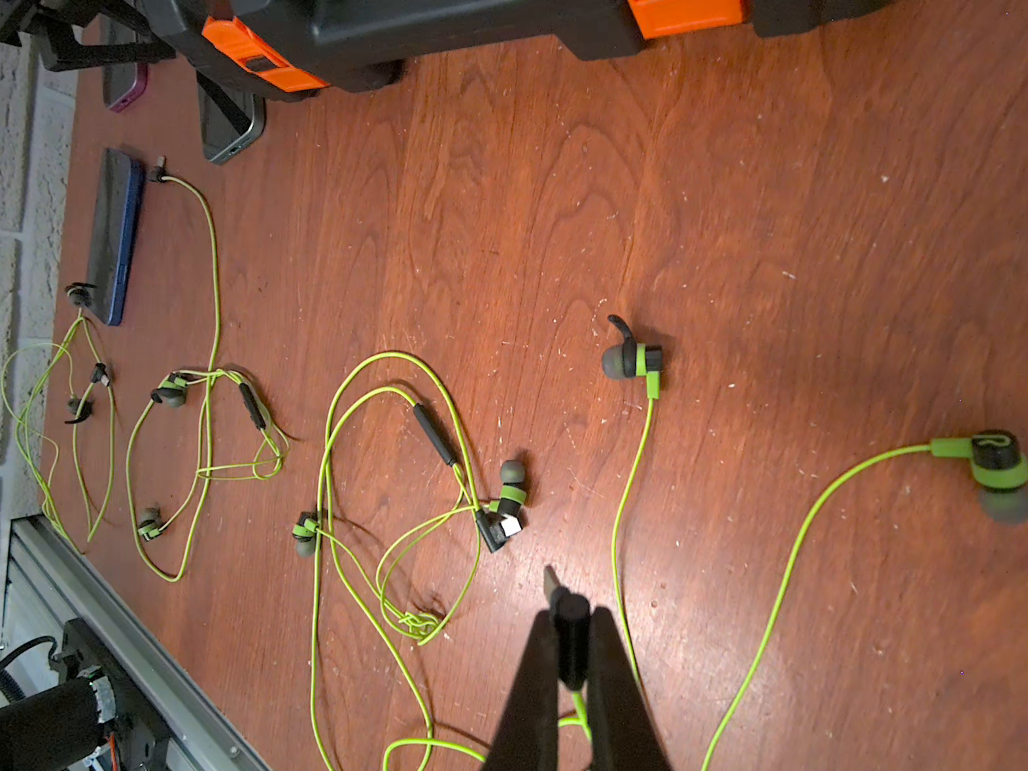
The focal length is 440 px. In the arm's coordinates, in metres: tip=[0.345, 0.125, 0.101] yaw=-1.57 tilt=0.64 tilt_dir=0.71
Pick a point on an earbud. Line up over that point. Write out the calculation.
Earbud: at (630, 361)
Where the gripper would land: (677, 524)
Offset right in the image ≈ -0.016 m
Offset up in the image ≈ 0.061 m
Image right, in the arm's axes = (cos(yaw), sin(yaw)) = (cos(-1.57), sin(-1.57)) = (0.001, -1.000)
Image up, in the arm's axes = (-sin(yaw), cos(yaw)) = (1.000, 0.001)
Move = offset right × image right + offset up × image up = -0.016 × (0.001, -1.000) + 0.061 × (1.000, 0.001) = (0.061, 0.016) m
New position = tip + move = (0.345, 0.125) + (0.061, 0.016) = (0.406, 0.141) m
Length of the move = √(0.061² + 0.016²) = 0.063 m
Lined up already (within 0.02 m)? 0.063 ≥ 0.02, so no
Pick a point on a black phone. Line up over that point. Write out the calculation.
Black phone: at (233, 110)
Where the gripper would land: (677, 524)
Offset right in the image ≈ -0.316 m
Offset up in the image ≈ 0.234 m
Image right, in the arm's axes = (cos(yaw), sin(yaw)) = (cos(-1.57), sin(-1.57)) = (0.001, -1.000)
Image up, in the arm's axes = (-sin(yaw), cos(yaw)) = (1.000, 0.001)
Move = offset right × image right + offset up × image up = -0.316 × (0.001, -1.000) + 0.234 × (1.000, 0.001) = (0.234, 0.316) m
New position = tip + move = (0.345, 0.125) + (0.234, 0.316) = (0.579, 0.441) m
Length of the move = √(0.234² + 0.316²) = 0.393 m
Lined up already (within 0.02 m)? 0.393 ≥ 0.02, so no
